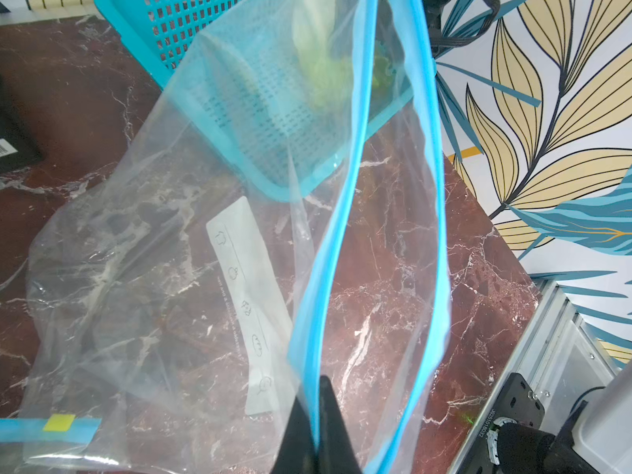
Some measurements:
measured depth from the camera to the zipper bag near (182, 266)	0.292 m
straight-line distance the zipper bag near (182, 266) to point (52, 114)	0.210 m
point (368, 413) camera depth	0.322 m
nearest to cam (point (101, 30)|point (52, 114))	point (52, 114)
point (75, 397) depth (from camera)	0.233 m
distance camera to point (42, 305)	0.241 m
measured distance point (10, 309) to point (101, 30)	0.323 m
